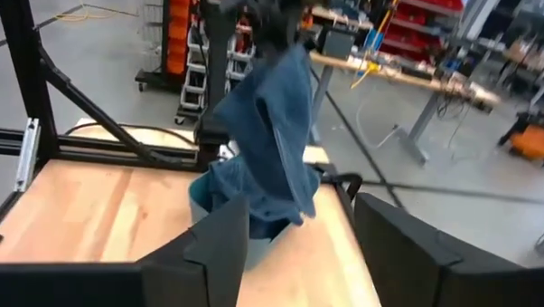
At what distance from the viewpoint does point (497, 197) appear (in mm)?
2662

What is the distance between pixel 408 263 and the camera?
7.0cm

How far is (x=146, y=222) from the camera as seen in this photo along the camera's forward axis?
603 millimetres

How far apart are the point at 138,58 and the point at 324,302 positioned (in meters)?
3.29

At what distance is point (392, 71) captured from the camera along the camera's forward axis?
7.822ft

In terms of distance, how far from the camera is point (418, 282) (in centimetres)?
6.6

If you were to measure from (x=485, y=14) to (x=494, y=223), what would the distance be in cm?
419.5

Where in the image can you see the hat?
(271, 136)

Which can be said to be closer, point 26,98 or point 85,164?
point 26,98

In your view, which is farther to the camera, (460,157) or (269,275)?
(460,157)

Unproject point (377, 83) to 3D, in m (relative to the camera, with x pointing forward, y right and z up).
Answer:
(4.541, 1.641, 1.085)

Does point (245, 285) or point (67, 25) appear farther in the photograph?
point (67, 25)

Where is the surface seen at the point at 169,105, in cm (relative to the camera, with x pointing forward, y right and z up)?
(252.4, -88.7, 41.4)

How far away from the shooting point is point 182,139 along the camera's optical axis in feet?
2.80

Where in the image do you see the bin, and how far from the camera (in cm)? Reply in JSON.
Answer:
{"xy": [200, 200], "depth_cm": 58.7}

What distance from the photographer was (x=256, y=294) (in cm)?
53.4

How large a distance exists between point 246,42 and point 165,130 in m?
1.51

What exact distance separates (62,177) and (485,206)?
2.99 metres

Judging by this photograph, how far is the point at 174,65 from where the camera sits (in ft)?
8.52
